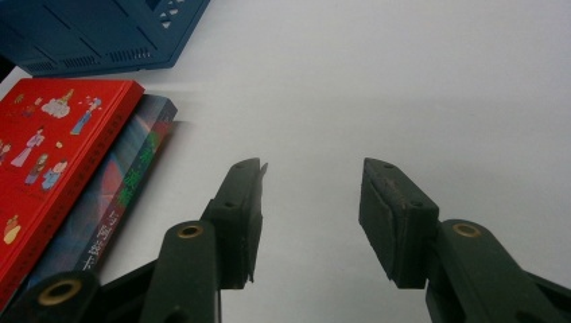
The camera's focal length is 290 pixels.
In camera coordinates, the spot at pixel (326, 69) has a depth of 21.9 cm.
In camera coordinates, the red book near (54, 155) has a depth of 20.3 cm.
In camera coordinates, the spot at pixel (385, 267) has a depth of 8.1 cm.
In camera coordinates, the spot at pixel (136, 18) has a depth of 25.1 cm.
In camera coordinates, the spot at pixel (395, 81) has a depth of 19.3 cm.
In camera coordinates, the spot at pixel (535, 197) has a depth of 13.5 cm.
